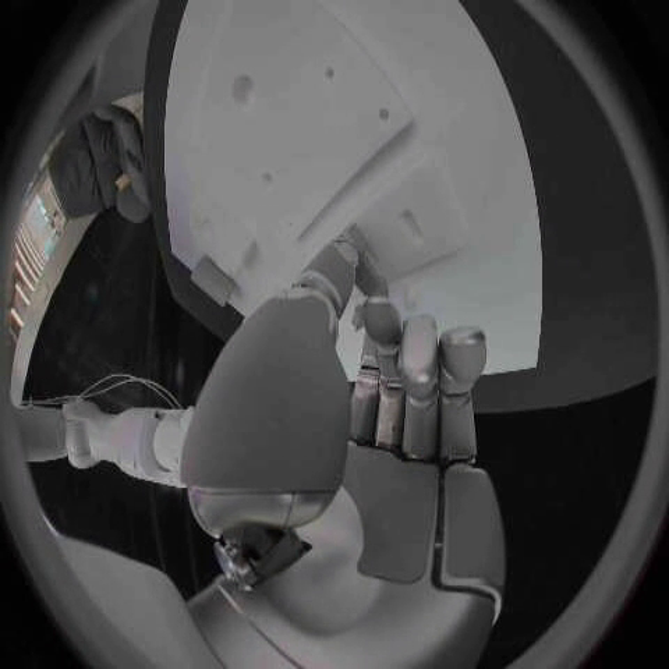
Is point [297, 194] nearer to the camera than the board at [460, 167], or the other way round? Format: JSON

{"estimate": "board at [460, 167]"}

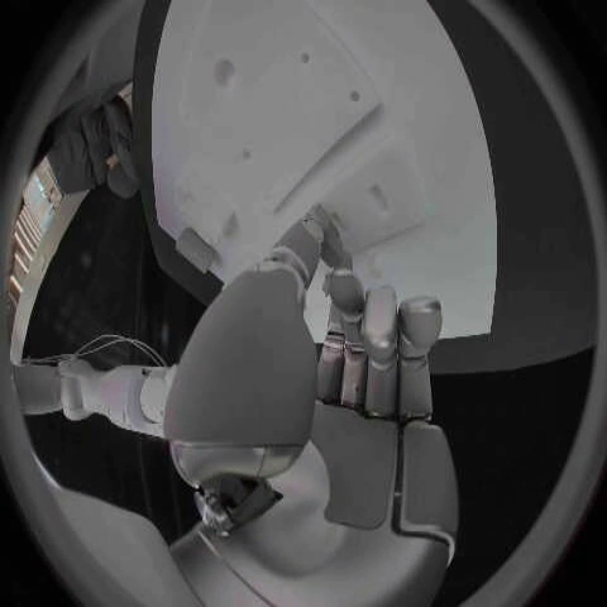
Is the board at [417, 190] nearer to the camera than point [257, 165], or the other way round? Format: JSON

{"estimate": "board at [417, 190]"}

